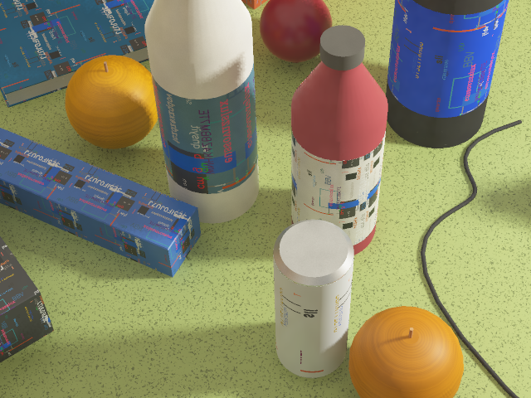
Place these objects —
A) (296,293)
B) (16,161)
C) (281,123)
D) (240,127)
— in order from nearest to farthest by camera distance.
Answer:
(296,293), (240,127), (16,161), (281,123)

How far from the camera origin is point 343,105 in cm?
71.4

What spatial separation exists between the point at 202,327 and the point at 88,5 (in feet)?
1.206

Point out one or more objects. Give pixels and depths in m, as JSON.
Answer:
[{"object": "ball", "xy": [294, 28], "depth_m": 0.925}, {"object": "can", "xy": [312, 297], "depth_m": 0.682}]

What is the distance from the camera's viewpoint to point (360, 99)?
715mm

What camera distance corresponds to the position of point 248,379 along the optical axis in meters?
0.776

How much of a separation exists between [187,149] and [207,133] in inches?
1.08

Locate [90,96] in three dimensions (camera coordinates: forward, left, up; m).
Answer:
(0.861, 0.144, 0.084)

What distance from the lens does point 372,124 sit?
0.728 metres

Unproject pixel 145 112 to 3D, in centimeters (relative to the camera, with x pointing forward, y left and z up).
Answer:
(87.5, 10.0, 7.3)

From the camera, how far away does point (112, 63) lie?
87.6cm

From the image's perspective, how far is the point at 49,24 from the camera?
0.988 meters

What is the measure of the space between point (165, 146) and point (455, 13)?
0.243m

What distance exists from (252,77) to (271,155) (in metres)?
0.148

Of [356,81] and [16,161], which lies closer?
[356,81]

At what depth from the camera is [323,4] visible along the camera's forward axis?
0.943m

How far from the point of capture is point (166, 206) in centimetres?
82.7

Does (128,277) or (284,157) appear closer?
(128,277)
